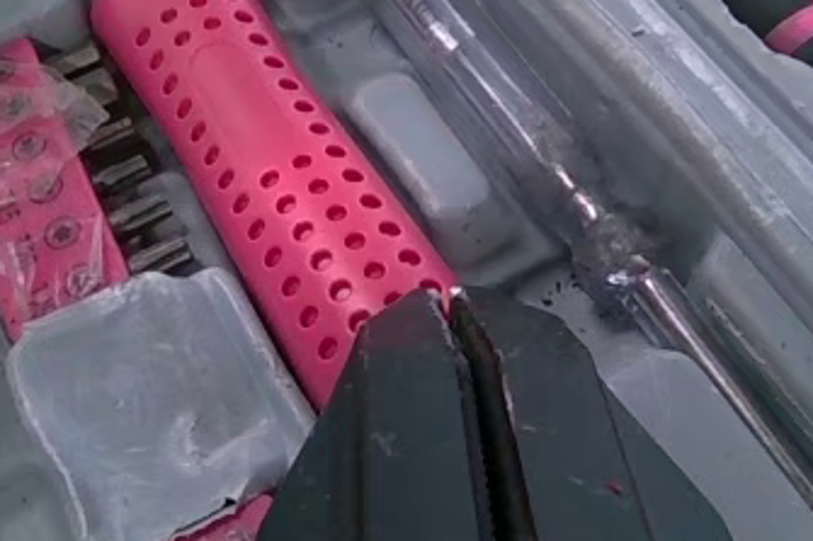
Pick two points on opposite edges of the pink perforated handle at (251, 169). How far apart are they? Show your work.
True size ~ 2.0 cm
Endpoints: (202, 199), (335, 119)
Size in the image = sqrt((335 - 202)**2 + (199 - 119)**2) = 155 px
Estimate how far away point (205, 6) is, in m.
0.13
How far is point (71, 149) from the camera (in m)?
0.12
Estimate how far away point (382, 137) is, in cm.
12.6
